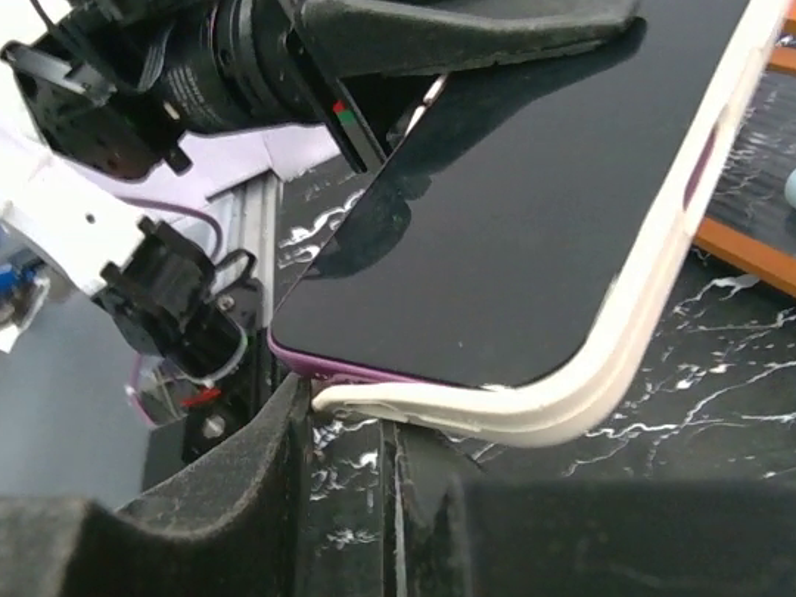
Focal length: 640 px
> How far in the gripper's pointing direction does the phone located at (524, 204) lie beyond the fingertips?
0.6 cm
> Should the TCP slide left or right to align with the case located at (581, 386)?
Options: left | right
right
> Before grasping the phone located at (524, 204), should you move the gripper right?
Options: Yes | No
Yes
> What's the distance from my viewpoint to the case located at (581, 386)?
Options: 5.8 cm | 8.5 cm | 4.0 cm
8.5 cm
